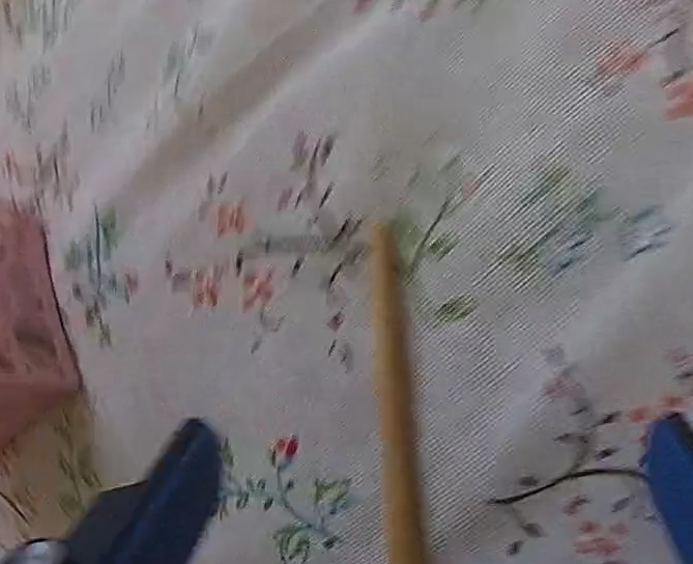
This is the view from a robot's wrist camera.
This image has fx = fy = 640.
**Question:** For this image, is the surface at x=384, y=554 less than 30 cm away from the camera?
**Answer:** yep

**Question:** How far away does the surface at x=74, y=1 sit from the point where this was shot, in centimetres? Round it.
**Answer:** 21

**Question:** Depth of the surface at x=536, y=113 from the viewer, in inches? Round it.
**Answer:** 5

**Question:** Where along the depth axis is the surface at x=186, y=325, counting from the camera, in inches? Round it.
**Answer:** 7

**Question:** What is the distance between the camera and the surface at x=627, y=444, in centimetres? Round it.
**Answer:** 12

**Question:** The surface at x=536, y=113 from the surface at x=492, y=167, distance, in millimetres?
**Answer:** 16

